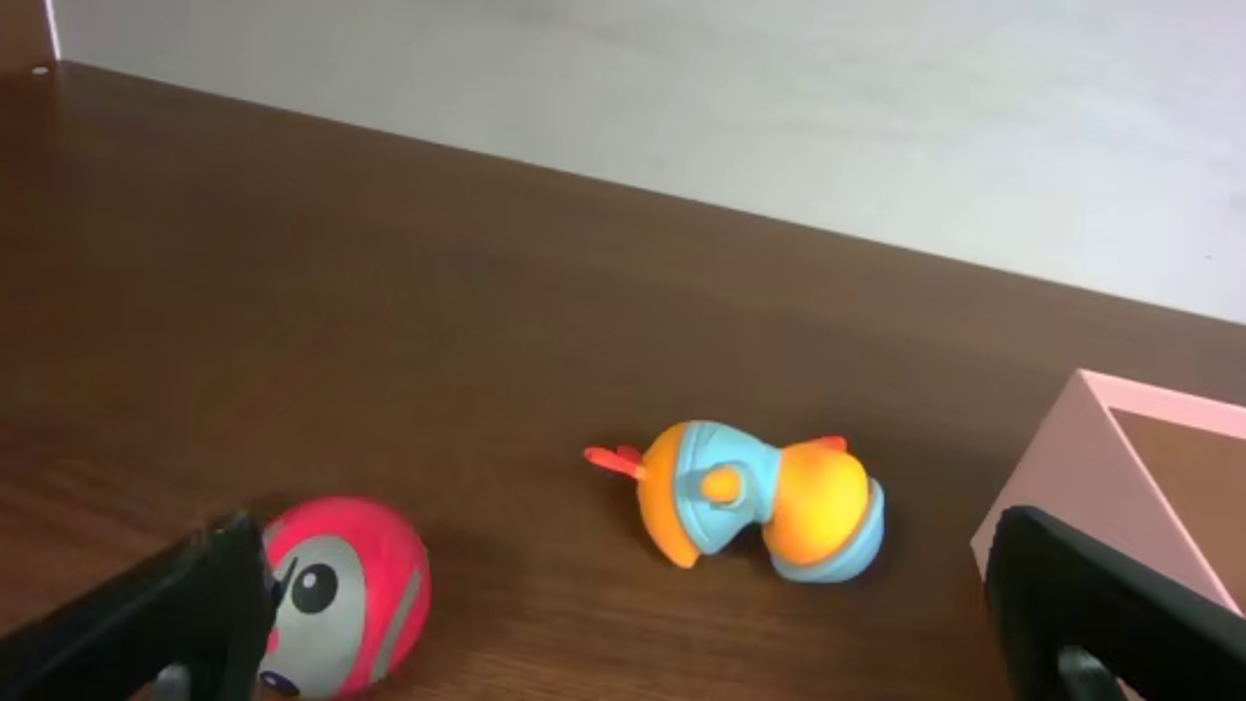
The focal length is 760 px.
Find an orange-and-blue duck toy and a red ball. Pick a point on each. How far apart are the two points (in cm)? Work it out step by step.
Orange-and-blue duck toy: at (720, 481), depth ≈ 28.2 cm
Red ball: at (344, 548), depth ≈ 21.7 cm
Offset in the image plane ≈ 11.6 cm
Depth offset = 28.2 - 21.7 = 6.5 cm
Distance = sqrt(offset in the image plane^2 + depth offset^2) = sqrt(11.6^2 + 6.5^2) = 13.3 cm
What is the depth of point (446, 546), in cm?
29.3
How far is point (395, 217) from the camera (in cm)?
51.3
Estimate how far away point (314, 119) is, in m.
0.63
